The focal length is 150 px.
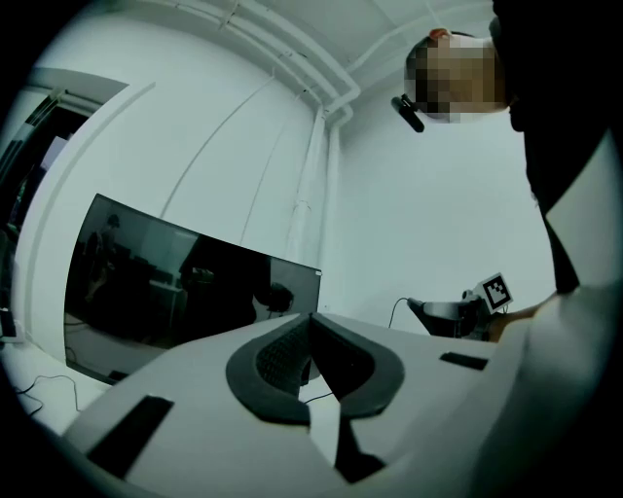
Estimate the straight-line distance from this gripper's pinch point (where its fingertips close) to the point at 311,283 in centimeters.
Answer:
33.1

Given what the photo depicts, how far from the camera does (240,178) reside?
57.7 cm

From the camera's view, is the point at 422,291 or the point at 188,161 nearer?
the point at 188,161

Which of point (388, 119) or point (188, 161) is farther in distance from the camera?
point (388, 119)

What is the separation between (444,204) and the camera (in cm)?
62.2

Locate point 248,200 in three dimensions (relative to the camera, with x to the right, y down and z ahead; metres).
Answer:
(-0.272, -0.197, 0.593)

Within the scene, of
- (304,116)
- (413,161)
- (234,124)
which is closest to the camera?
(234,124)

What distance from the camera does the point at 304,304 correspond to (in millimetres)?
404

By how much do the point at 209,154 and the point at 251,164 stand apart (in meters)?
0.20

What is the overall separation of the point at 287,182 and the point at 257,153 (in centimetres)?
22.0

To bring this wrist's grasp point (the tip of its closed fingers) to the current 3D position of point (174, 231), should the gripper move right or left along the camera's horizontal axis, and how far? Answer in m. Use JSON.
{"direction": "left", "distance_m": 0.284}

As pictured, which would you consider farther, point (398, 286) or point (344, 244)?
point (344, 244)

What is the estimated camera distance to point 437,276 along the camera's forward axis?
57.4 cm

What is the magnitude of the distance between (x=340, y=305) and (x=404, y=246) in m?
0.52

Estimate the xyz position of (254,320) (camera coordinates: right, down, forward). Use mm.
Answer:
(-133, 174, 308)

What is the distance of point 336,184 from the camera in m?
0.94

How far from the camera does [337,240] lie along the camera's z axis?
95.9 centimetres

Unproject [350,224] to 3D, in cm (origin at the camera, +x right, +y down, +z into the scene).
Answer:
(29.0, -16.2, 104.8)

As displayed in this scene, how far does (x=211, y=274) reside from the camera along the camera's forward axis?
0.27 meters

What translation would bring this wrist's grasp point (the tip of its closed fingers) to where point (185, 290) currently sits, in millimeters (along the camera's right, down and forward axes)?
(-255, 34, 119)

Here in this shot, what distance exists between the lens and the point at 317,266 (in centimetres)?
76.0

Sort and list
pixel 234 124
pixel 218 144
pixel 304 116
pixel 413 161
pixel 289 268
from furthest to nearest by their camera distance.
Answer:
pixel 304 116 → pixel 413 161 → pixel 234 124 → pixel 218 144 → pixel 289 268

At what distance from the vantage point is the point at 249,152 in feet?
2.03

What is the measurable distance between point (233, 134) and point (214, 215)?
1.427ft

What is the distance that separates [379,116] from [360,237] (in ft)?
4.50

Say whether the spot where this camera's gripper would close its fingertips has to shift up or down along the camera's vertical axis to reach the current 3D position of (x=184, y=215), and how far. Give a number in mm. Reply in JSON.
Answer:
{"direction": "up", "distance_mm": 160}

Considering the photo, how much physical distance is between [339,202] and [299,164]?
409mm
